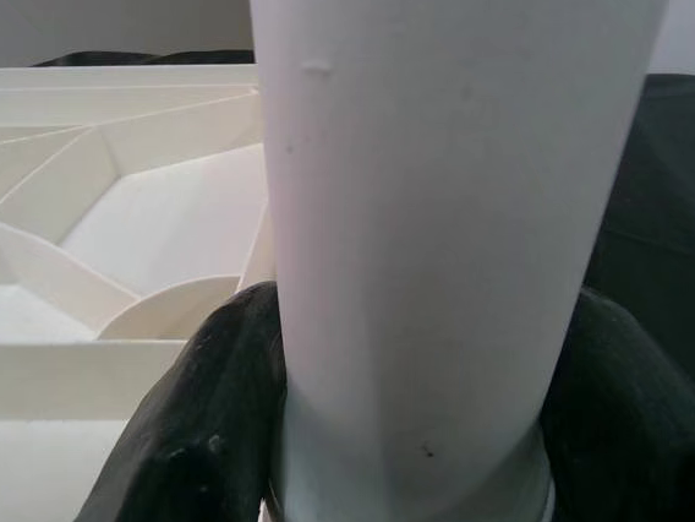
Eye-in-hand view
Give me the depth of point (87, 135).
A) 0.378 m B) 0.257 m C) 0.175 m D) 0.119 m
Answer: B)
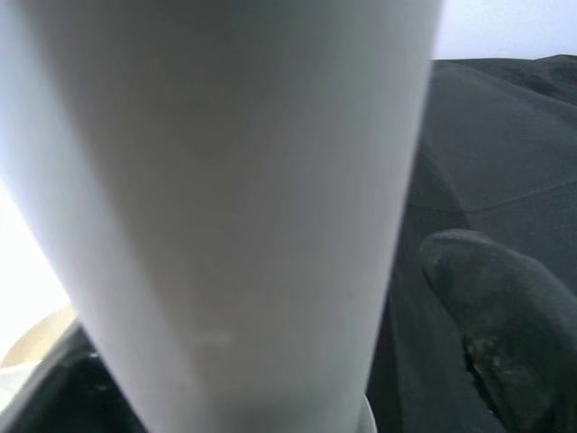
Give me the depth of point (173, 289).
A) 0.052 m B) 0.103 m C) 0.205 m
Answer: A)
